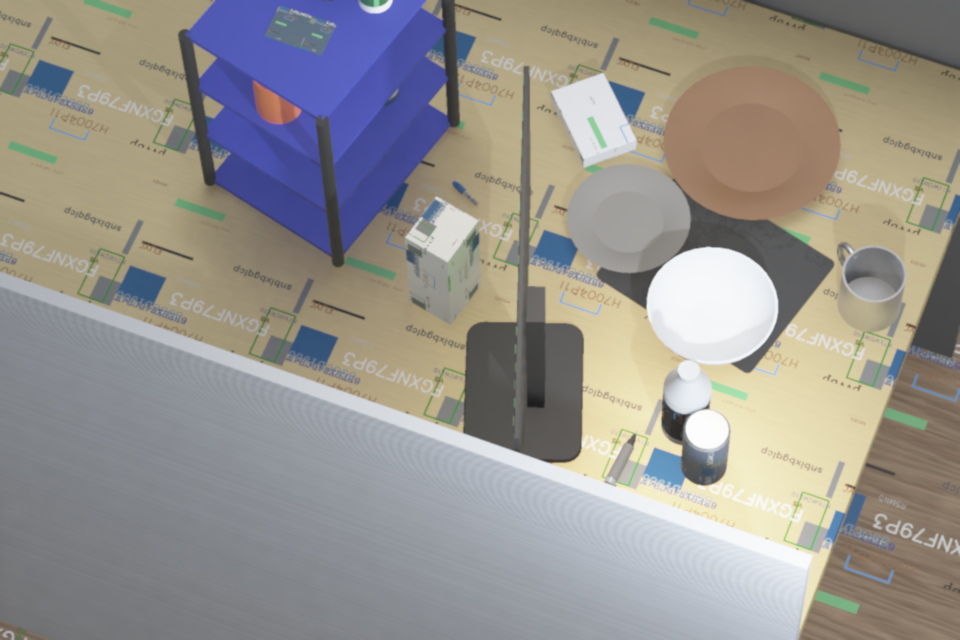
- The marker at x=621, y=461 is how far from the camera? (Unit: cm)
= 497
- What's the depth to the mug at x=870, y=287? (Unit: cm)
= 510
- Work out how far the bowl at x=712, y=306 is from the camera's viewpoint. (Unit: cm)
= 509
